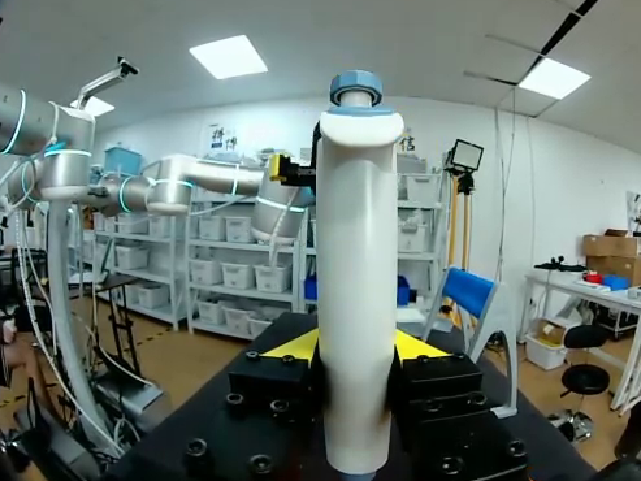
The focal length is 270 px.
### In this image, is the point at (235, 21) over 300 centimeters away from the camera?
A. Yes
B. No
B.

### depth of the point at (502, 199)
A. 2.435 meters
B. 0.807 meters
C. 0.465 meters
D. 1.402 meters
A.

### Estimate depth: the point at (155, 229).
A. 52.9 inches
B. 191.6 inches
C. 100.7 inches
C.

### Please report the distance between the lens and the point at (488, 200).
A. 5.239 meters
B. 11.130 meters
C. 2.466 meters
C.

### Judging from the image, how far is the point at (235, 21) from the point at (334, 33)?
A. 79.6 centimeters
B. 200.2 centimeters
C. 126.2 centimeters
A.

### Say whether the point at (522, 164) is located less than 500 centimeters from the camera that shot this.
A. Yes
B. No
A.

